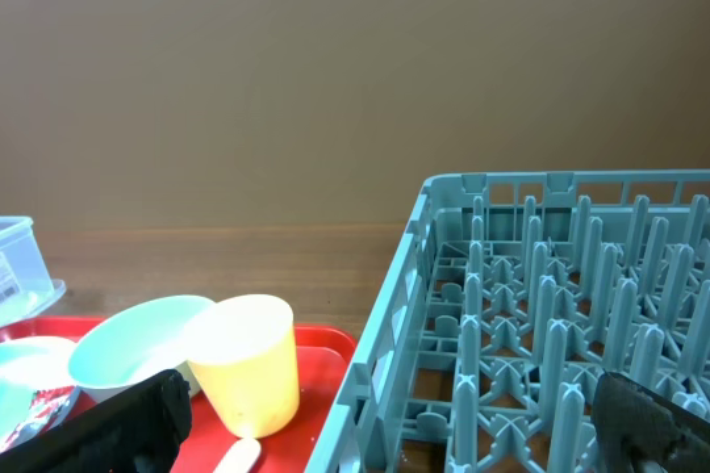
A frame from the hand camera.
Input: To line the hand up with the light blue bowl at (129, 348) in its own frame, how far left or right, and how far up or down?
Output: left 240 mm; down 184 mm
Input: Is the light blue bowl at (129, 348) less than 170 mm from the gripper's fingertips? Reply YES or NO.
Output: NO
